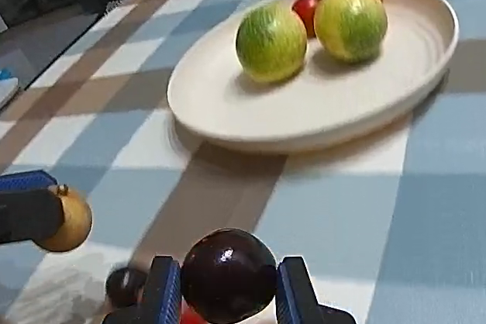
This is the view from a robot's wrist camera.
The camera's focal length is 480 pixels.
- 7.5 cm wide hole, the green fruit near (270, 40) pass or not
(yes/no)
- Yes.
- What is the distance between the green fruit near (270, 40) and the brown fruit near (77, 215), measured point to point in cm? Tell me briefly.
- About 17.4 cm.
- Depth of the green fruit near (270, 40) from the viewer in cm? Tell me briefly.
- About 29.3 cm from the camera.
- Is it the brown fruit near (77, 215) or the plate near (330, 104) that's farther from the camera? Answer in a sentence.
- The more distant is the plate.
